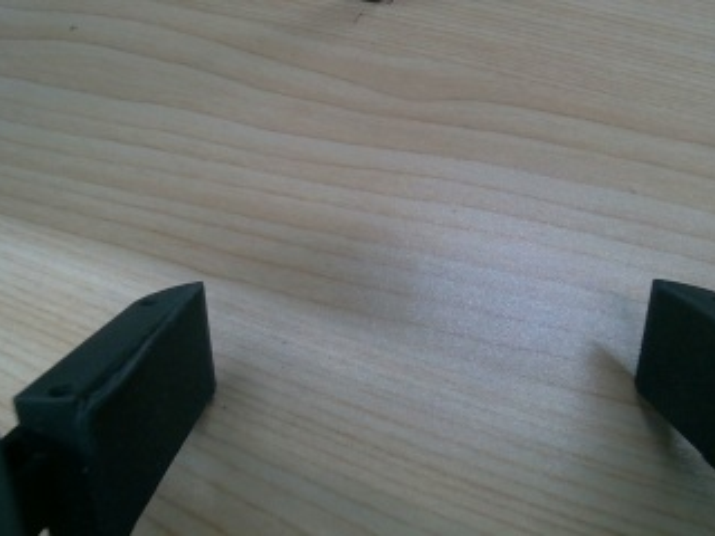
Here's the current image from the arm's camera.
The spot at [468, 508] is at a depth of 3.2in.
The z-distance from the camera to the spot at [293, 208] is 4.4in.
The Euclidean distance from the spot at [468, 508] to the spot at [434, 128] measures 3.4in.
